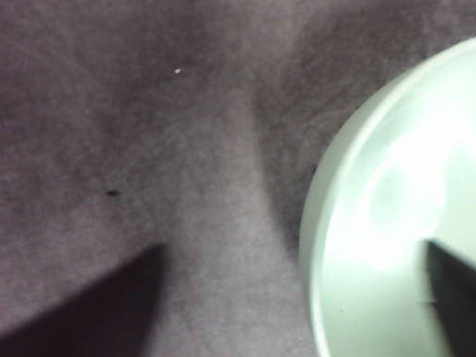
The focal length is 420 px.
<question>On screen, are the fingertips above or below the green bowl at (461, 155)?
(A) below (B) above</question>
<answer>A</answer>
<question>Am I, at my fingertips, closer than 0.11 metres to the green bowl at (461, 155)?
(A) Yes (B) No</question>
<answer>A</answer>
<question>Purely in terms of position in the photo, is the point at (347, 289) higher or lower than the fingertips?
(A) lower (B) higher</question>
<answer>A</answer>
